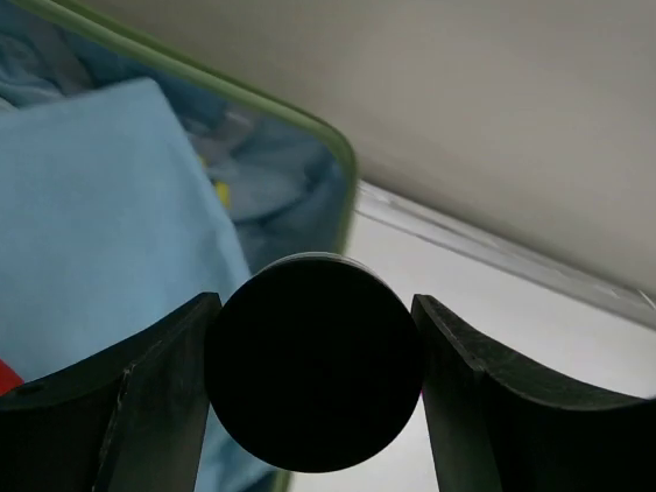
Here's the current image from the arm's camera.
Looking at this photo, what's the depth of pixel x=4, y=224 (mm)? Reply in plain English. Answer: From where the picture was taken, pixel x=4, y=224 is about 276 mm away.
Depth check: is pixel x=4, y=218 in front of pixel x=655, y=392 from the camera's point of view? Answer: Yep.
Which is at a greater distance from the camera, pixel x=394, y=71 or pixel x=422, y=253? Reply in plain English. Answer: Looking at pixel x=394, y=71 and pixel x=422, y=253, the one further back is pixel x=422, y=253.
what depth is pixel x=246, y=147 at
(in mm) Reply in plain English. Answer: In this image, the depth of pixel x=246, y=147 is roughly 364 mm.
